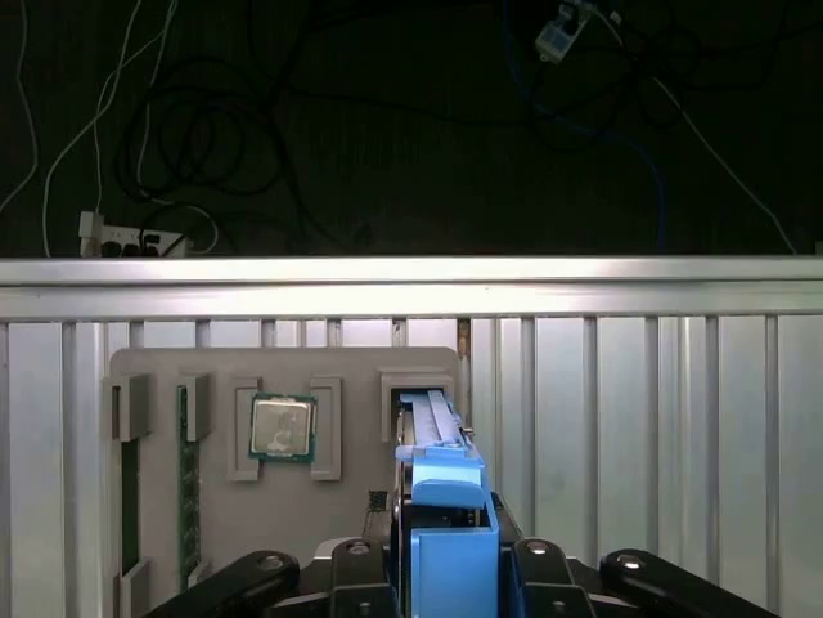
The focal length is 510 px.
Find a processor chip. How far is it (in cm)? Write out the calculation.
Position in the image: (280, 417)
Endpoints: (280, 458), (284, 395)
Size in pixels = √((284 − 280)² + (458 − 395)²) = 63 px
Real size ≈ 3.6 cm
Depth = focal length × real size ÷ size in pixels = 510 × 3.6 ÷ 63 = 29.1 cm
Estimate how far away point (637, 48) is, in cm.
115.2
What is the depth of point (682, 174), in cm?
116.4
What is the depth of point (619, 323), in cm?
32.0
